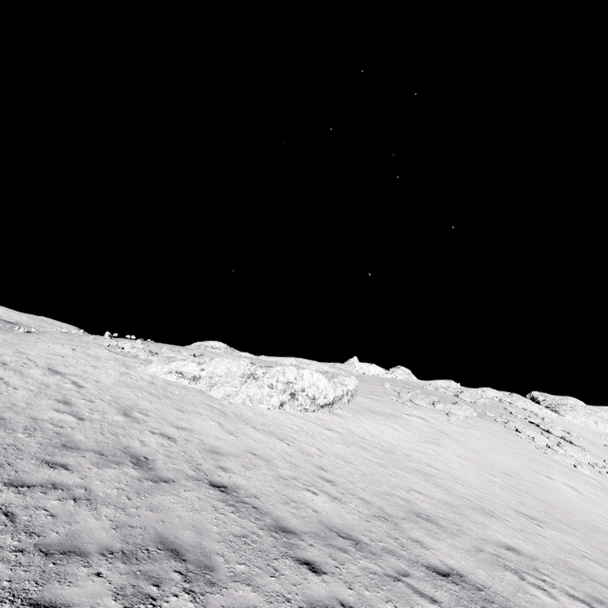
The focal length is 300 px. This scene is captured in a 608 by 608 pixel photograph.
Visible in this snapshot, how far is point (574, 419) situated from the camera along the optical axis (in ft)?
195

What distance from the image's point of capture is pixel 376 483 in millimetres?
11711

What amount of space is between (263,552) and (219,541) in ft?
2.82

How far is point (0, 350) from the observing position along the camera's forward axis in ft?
50.5

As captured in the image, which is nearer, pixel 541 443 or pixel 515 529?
pixel 515 529

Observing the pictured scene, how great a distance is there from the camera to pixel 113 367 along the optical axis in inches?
690

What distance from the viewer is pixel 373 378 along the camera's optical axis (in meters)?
36.2

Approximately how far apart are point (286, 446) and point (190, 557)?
7.92 metres

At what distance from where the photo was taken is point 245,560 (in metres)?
5.44

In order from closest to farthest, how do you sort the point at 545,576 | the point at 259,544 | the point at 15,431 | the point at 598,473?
the point at 259,544, the point at 15,431, the point at 545,576, the point at 598,473

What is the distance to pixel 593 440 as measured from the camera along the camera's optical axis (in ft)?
154

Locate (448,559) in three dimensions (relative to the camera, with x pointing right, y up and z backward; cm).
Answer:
(378, -666, -793)

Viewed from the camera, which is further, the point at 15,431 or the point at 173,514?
the point at 15,431

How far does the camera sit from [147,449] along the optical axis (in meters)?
8.97

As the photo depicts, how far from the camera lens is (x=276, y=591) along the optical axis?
4.93 meters

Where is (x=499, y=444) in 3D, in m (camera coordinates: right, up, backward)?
(14.49, -10.40, -22.56)

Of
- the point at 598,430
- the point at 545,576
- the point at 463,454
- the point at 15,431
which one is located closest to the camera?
the point at 15,431

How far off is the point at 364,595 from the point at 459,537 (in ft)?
18.7

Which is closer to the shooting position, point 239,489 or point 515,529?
point 239,489

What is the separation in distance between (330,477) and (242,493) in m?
4.05

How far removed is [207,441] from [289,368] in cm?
812

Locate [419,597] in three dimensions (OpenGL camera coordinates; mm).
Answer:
(2275, -5777, -5992)

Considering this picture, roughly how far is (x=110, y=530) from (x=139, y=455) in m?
3.63
